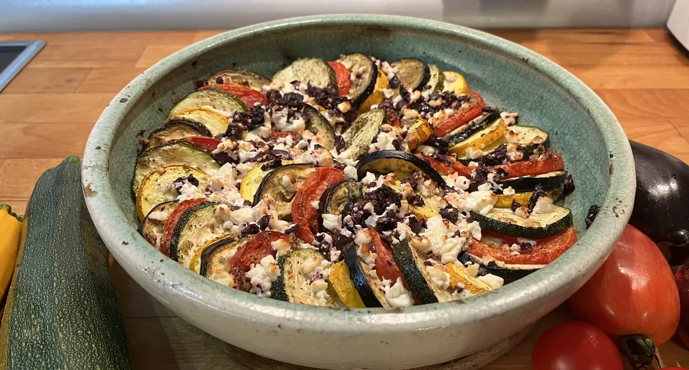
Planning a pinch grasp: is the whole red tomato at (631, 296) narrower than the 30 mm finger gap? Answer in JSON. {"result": false}
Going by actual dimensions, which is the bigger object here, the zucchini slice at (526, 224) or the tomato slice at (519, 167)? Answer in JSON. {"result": "tomato slice"}
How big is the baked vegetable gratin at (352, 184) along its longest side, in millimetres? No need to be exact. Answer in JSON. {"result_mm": 254}
